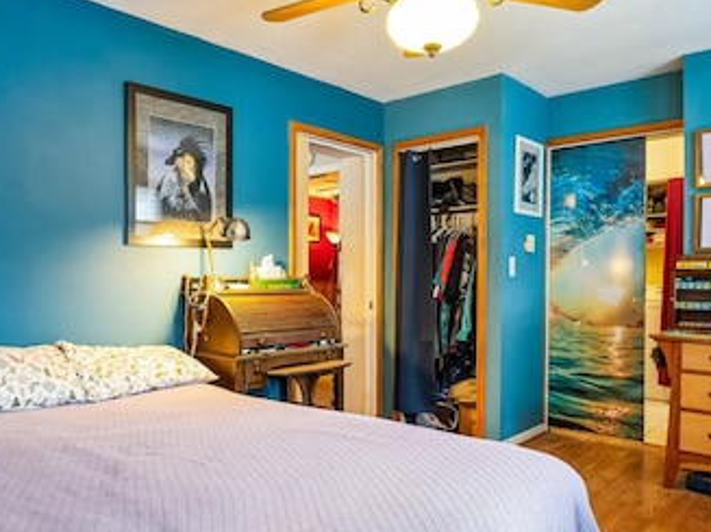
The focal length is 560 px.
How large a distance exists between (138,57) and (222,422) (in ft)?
6.33

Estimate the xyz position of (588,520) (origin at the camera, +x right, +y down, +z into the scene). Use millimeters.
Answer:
(581, 641, 1462)

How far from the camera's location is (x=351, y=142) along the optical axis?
4.00 meters

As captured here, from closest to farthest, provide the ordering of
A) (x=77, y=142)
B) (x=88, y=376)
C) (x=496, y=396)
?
(x=88, y=376) < (x=77, y=142) < (x=496, y=396)

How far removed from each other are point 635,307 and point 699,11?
203 cm

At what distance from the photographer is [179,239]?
288cm

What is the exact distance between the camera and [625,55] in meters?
3.42

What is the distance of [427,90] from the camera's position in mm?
4022

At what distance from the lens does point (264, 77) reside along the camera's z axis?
11.0ft

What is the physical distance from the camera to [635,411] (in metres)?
4.10

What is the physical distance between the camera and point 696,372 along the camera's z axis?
9.90 ft

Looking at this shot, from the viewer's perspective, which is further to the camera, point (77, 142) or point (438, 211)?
point (438, 211)

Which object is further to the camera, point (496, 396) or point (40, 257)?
point (496, 396)

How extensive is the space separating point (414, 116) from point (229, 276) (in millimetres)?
1899

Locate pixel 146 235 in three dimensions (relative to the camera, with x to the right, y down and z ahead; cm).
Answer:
(-105, -15, 275)

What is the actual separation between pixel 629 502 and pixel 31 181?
128 inches

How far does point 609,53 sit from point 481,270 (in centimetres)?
148

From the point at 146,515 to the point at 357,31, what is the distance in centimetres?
262

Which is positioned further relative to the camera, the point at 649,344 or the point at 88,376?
the point at 649,344

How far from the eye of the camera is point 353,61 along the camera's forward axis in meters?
3.45

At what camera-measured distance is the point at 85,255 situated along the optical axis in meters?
2.53

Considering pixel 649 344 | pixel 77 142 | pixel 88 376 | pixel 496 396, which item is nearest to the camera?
pixel 88 376

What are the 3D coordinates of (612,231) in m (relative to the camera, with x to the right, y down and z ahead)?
(1.82, -0.25, 4.17)
